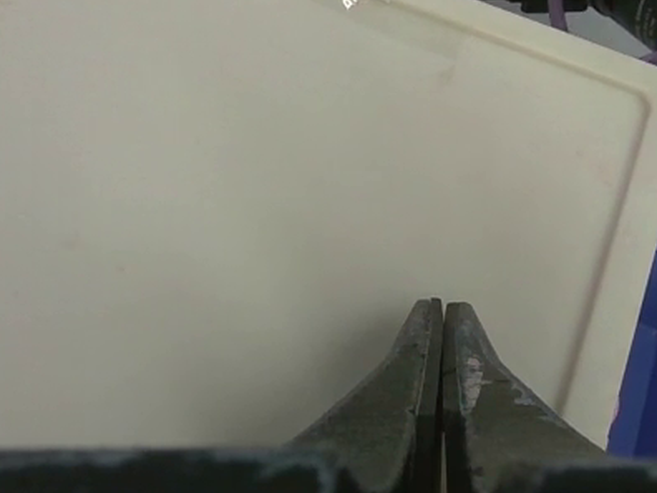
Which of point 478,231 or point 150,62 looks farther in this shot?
point 150,62

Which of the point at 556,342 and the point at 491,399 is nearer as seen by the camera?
the point at 491,399

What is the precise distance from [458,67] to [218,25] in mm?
60

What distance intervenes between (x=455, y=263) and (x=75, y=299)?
0.079 metres

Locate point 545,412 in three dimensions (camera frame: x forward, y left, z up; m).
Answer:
(0.086, -0.027, -0.021)

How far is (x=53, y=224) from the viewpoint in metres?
0.164

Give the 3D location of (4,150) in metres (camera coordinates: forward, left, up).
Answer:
(0.171, 0.070, 0.021)

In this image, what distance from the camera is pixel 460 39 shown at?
0.176 metres

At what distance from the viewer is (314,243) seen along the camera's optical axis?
0.159m

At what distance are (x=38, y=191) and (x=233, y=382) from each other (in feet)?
0.200

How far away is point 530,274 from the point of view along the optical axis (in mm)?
152

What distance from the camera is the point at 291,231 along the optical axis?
160 millimetres

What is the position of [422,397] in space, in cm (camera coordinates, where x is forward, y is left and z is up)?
(9.3, -1.2, -2.0)

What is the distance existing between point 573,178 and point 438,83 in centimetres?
4.0

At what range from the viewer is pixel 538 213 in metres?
0.158

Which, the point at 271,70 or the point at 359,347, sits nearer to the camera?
the point at 359,347

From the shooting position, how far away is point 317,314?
153 mm

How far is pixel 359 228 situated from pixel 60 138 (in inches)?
2.75

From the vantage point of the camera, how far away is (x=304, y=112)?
0.171 meters

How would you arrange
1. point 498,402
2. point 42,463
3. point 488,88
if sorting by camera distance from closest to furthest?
1. point 42,463
2. point 498,402
3. point 488,88

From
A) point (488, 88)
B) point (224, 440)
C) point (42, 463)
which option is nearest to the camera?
point (42, 463)

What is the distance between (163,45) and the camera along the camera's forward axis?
0.588 ft

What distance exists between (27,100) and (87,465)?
0.157 metres
